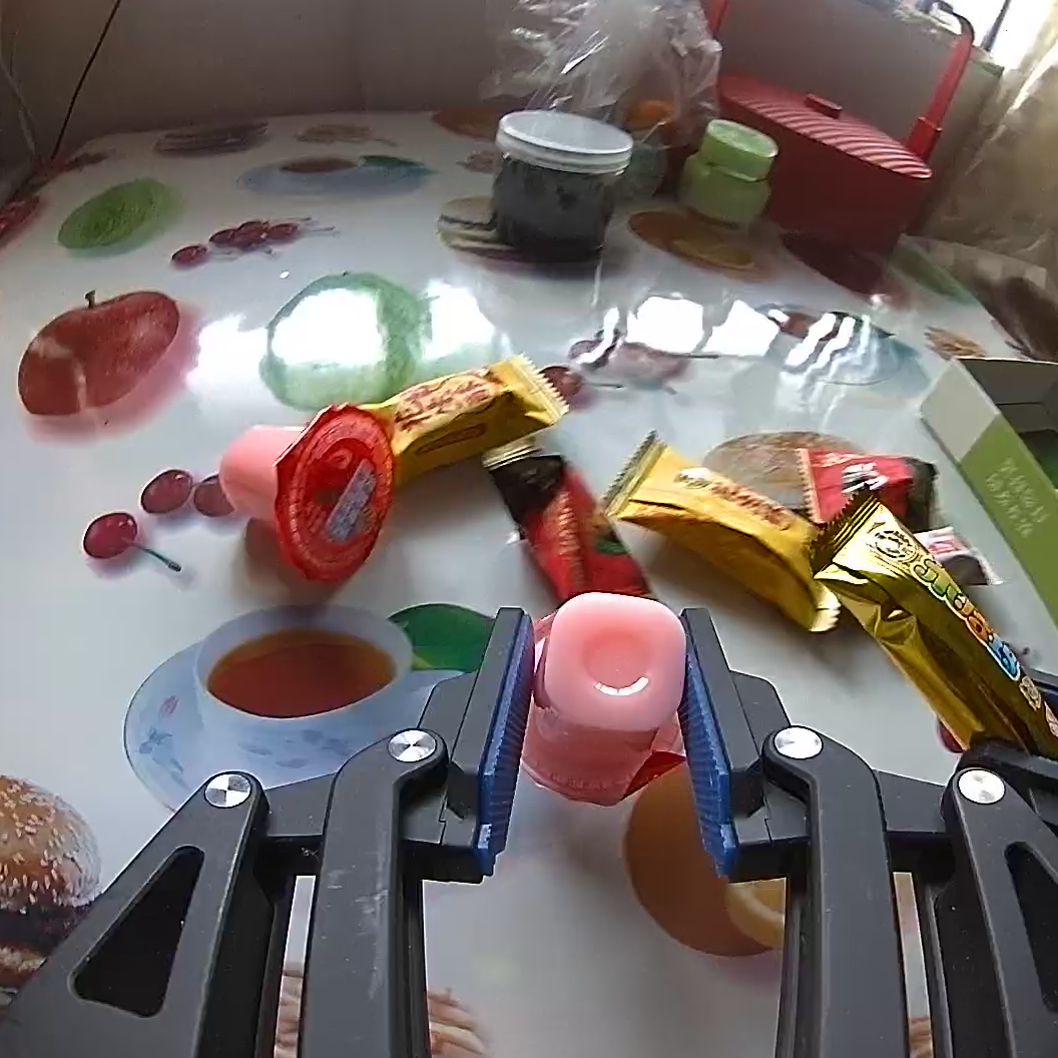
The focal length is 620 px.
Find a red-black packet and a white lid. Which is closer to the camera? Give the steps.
Red-black packet: at (571, 527), depth: about 16.9 cm
White lid: at (565, 139), depth: about 27.4 cm
Depths: 16.9 < 27.4
Answer: red-black packet
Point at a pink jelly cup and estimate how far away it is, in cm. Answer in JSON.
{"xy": [608, 707], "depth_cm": 9.8}
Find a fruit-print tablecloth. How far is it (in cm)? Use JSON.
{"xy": [100, 662], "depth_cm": 12.5}
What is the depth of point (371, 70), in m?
0.416
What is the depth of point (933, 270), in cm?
45.0
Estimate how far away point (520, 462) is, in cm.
17.6
